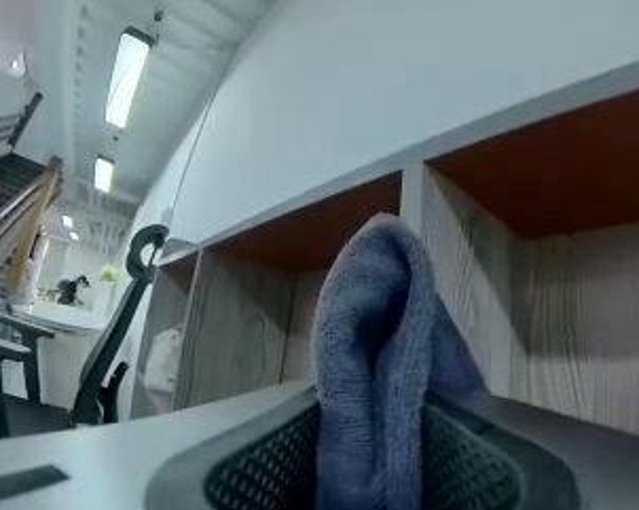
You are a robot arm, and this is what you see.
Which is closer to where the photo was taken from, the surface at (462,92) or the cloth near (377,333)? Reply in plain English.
Of the two, the surface at (462,92) and the cloth near (377,333), the one nearest the camera is the cloth near (377,333).
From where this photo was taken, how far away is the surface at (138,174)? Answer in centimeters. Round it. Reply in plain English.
The camera sees the surface at (138,174) at a depth of 356cm.
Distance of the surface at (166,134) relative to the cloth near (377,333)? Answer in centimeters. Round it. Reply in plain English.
The real-world distance between the cloth near (377,333) and the surface at (166,134) is approximately 325cm.
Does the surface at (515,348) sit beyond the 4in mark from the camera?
yep
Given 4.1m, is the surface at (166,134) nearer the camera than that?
yep
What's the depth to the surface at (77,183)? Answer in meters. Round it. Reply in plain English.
Looking through the camera, the surface at (77,183) is about 3.84m away.
